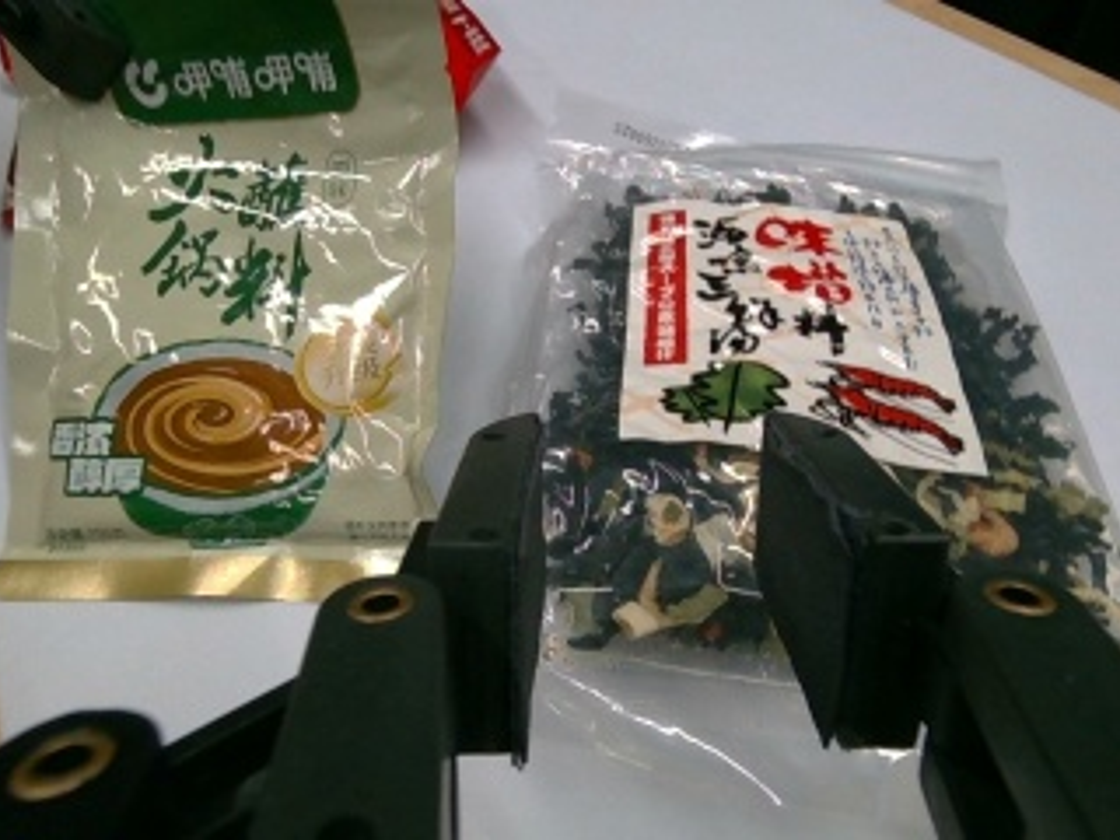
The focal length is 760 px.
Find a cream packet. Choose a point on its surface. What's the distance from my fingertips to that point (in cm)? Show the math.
Where the fingertips would meet: at (647, 479), depth ≈ 11.2 cm
Cream packet: at (222, 299), depth ≈ 20.8 cm
Ahead = object depth - fingertip depth = 20.8 - 11.2 = 9.6 cm
Right of the fingertips ≈ -10.9 cm
Down from the fingertips ≈ -4.2 cm
Total distance = √(ahead² + right² + down²) = √(9.6² + (-10.9)² + (-4.2)²) = 15.1 cm
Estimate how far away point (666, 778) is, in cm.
16.9
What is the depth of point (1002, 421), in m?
0.217
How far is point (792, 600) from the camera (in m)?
0.089
